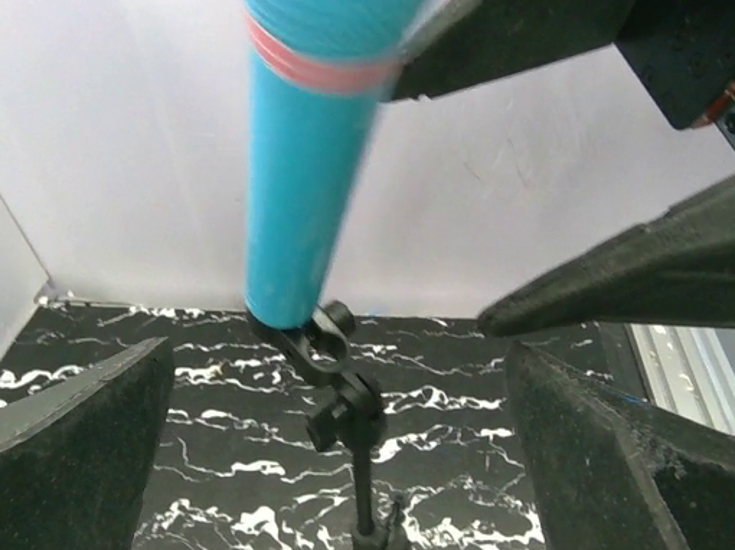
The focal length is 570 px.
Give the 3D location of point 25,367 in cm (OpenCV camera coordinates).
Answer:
(-40.4, 11.0, 64.4)

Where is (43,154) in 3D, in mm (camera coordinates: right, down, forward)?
(-356, -132, 606)

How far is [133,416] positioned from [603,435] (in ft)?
0.308

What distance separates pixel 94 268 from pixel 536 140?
1.856ft

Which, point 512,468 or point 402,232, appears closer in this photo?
point 512,468

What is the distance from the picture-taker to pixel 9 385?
62.5 cm

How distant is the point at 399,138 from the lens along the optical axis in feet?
1.808

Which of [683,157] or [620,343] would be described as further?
[620,343]

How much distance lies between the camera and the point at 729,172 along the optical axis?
542 millimetres

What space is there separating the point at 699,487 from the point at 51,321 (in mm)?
768

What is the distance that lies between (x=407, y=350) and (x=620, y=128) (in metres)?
0.312

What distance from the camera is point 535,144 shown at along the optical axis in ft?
1.788

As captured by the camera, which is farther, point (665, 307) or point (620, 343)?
point (620, 343)

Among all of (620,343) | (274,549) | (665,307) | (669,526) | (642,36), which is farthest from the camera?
(620,343)

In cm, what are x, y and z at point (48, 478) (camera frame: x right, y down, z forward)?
(-5.0, 3.2, 8.5)

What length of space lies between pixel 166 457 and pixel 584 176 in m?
0.502

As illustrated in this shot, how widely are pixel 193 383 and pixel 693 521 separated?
60.5 centimetres

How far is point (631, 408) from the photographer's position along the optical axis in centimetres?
9.8

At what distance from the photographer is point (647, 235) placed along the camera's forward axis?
0.114m

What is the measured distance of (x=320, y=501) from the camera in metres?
0.519

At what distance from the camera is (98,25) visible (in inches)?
19.53

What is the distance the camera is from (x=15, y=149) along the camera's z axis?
606 millimetres

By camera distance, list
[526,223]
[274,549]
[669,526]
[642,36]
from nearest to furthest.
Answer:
[669,526]
[642,36]
[274,549]
[526,223]
